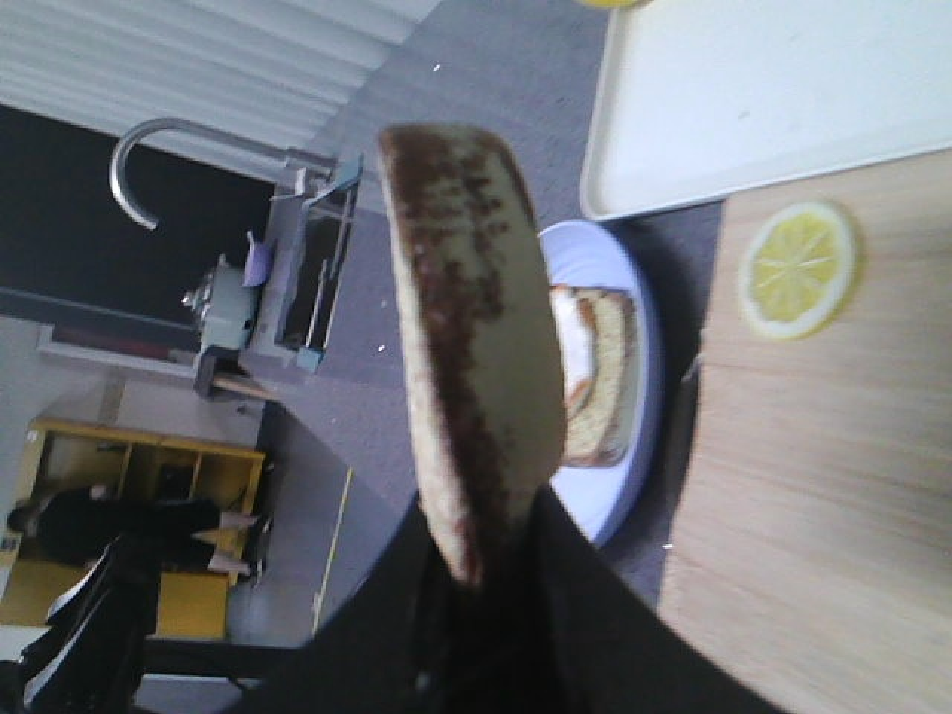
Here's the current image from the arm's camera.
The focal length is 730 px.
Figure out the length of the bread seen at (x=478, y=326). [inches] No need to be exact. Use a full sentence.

The span of the bread seen at (x=478, y=326) along its longest direction is 2 inches.

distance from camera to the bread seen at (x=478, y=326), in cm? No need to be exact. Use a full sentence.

The bread seen at (x=478, y=326) lies at roughly 9 centimetres from the camera.

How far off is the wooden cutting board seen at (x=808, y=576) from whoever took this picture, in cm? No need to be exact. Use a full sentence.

From where the picture was taken, the wooden cutting board seen at (x=808, y=576) is about 27 centimetres away.

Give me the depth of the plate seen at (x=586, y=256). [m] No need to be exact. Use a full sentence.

The plate seen at (x=586, y=256) is at a depth of 0.45 metres.

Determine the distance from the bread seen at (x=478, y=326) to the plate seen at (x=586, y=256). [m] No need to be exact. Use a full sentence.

The plate seen at (x=586, y=256) lies at a distance from the bread seen at (x=478, y=326) of about 0.37 metres.

